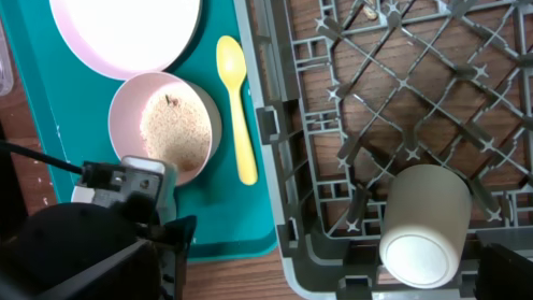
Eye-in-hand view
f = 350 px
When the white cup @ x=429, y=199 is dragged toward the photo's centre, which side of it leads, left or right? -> left
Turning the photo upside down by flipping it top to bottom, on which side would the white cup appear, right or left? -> right
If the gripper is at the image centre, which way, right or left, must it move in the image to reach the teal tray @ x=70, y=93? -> left
